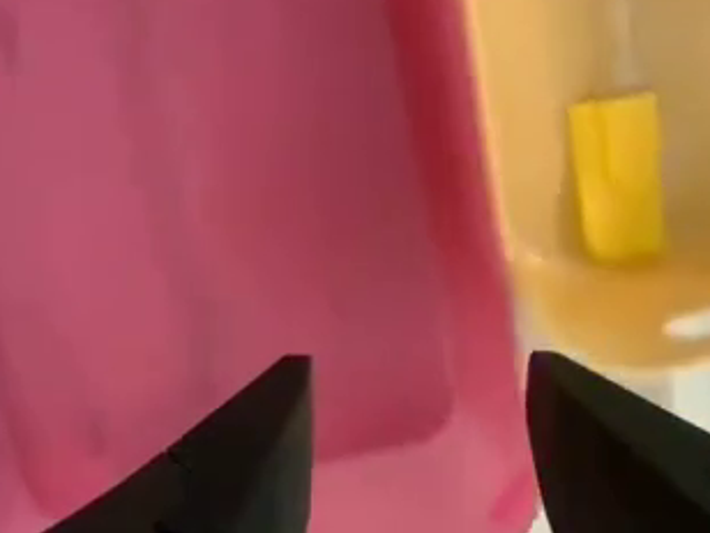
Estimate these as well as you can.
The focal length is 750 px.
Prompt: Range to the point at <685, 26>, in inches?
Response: Approximately 10.9 inches.

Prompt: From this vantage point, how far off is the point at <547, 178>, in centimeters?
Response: Approximately 28.3 centimeters.

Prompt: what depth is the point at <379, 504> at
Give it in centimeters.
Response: Approximately 29.7 centimeters.

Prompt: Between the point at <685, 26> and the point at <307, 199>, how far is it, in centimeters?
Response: Approximately 15.5 centimeters.

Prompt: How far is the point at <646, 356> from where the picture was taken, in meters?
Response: Approximately 0.233 meters.

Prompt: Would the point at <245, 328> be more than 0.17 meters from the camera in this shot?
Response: Yes.

